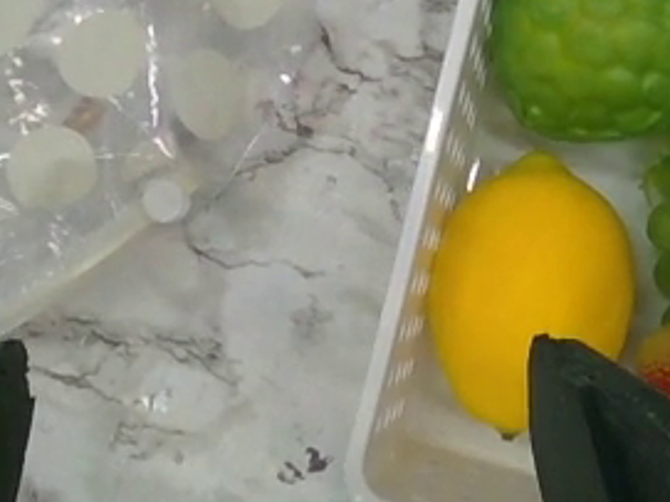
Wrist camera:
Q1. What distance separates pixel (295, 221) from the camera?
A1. Approx. 0.374 meters

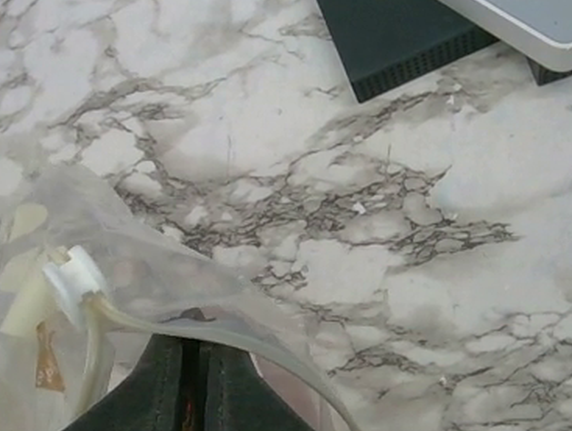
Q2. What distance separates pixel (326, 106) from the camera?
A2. Approx. 0.417 meters

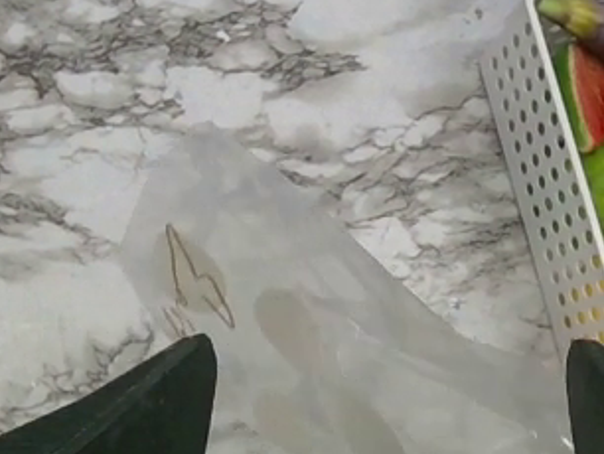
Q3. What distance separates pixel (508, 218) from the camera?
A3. Approx. 0.507 meters

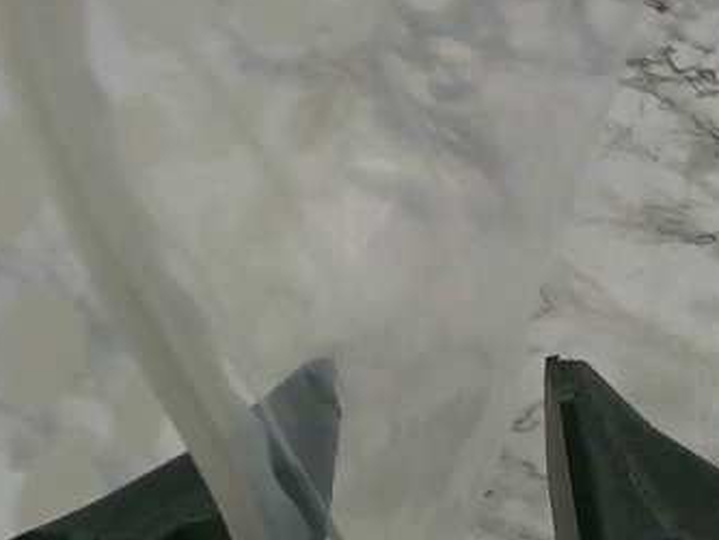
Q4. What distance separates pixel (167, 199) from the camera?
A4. Approx. 0.429 meters

